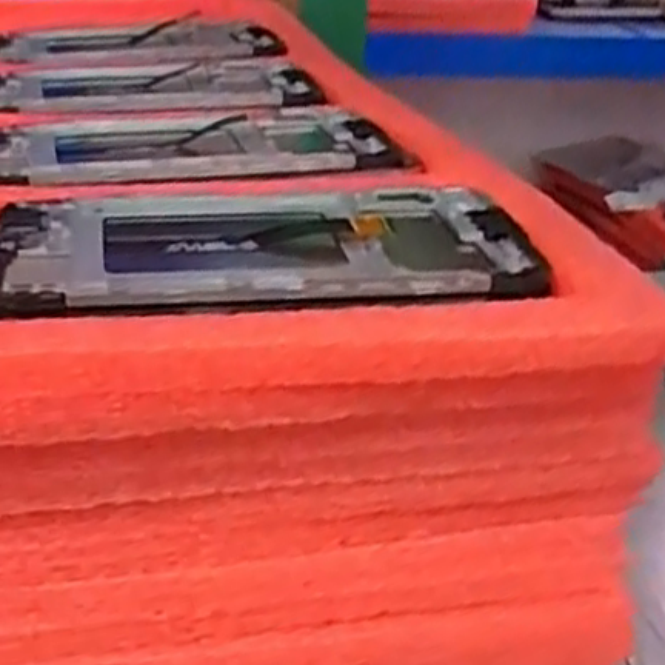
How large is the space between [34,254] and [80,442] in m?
0.069

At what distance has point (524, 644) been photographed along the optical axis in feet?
1.058

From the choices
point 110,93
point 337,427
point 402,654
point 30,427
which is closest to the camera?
point 30,427

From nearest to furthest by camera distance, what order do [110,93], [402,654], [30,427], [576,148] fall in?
1. [30,427]
2. [402,654]
3. [110,93]
4. [576,148]

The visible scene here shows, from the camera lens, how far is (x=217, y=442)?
0.259 m

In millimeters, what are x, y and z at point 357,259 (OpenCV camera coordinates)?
(7, -21, 300)

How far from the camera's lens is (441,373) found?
0.261 metres

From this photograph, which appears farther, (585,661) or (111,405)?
(585,661)

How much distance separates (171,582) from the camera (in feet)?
0.930

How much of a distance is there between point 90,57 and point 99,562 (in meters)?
0.338

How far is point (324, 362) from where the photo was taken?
251 millimetres

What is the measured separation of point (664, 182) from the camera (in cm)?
211.3

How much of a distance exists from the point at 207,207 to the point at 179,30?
27.6 cm

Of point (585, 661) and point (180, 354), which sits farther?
point (585, 661)

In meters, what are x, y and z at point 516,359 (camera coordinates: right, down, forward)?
(0.046, 0.007, 0.265)

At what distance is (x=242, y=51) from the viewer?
56.5 centimetres

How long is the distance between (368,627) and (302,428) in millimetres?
79

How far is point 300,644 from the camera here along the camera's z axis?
30.1 cm

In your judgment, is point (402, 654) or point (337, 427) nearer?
point (337, 427)

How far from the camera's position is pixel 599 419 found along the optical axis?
29.5 cm

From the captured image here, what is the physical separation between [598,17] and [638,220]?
0.480m

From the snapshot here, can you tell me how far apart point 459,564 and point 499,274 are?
8.8 centimetres

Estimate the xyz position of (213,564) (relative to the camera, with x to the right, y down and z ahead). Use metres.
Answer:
(-0.033, 0.065, 0.286)
